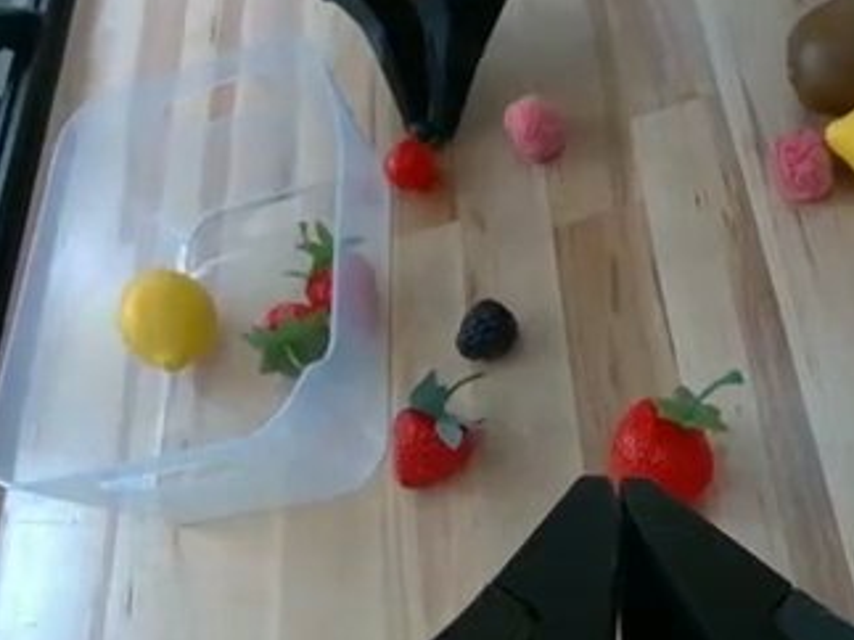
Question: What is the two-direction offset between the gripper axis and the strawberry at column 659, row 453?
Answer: Right 0.026 meters, down 0.071 meters.

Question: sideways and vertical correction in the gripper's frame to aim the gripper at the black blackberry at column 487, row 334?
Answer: Left 0.037 meters, down 0.049 meters.

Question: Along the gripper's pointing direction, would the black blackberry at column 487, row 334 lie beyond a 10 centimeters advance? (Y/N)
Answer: Y.

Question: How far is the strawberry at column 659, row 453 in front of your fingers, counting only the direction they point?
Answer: 0.170 meters.

